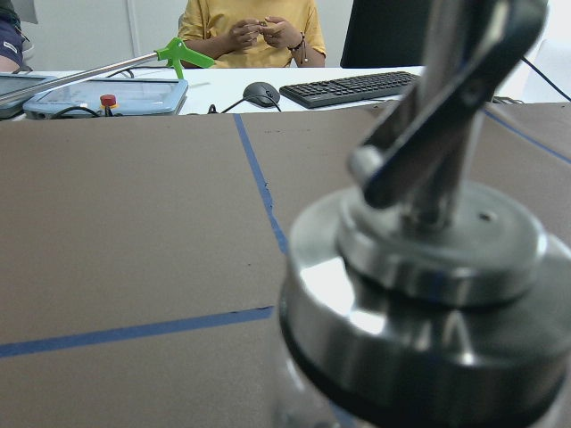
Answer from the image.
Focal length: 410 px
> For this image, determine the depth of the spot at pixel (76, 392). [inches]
Roughly 8.8 inches from the viewpoint.
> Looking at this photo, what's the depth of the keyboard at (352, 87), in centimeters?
Looks like 104.8 centimeters.
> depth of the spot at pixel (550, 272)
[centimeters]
Its depth is about 17.1 centimeters.
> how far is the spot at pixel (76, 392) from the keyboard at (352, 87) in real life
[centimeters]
Somewhere around 96.5 centimeters.
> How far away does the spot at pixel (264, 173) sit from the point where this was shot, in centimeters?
Around 45.7 centimeters.
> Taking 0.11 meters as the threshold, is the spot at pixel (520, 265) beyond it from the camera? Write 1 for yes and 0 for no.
1
